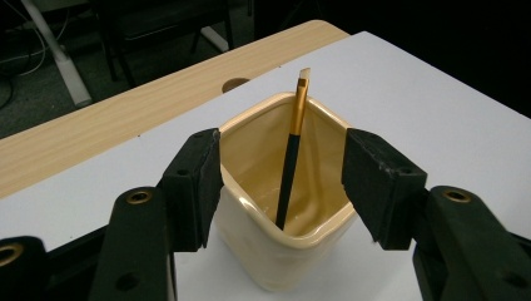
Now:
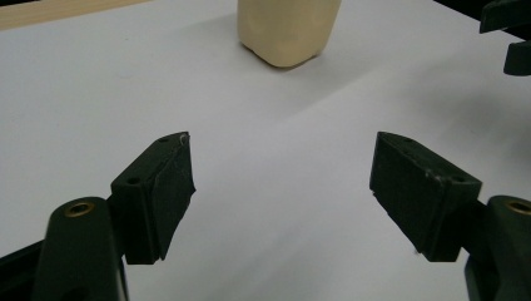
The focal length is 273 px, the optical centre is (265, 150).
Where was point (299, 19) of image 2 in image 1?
[296, 274]
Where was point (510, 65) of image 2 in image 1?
moved
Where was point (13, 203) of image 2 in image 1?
out of view
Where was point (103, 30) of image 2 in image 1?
[40, 223]
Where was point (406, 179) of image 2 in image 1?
on the gripper
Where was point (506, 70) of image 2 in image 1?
moved
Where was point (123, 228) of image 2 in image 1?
on the gripper
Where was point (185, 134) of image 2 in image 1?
on the gripper
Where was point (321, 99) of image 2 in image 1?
out of view
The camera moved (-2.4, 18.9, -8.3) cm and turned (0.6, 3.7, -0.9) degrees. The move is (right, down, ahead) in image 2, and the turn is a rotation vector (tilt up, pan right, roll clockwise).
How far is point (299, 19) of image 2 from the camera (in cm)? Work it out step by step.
Match in image 1: (296, 274)
Lens distortion: small
Corrected for the turn = (296, 274) rotated by (-0.6, -3.7, 0.9) degrees = (276, 277)
Parallax in y = 277 - 19 = 258 px
Pixels from centre = 277 - 150 = 127 px
Depth = (focal length * move down - pixels from centre * move ahead) / parallax = (273 * 18.9 - 127 * (-8.3)) / 258 = (5159.7 - (-1054.1)) / 258 = 6213.8 / 258 = 24.1 cm
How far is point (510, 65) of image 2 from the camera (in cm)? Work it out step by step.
Match in image 1: it moved, so can't triangulate
Depth ~ 18.4 cm
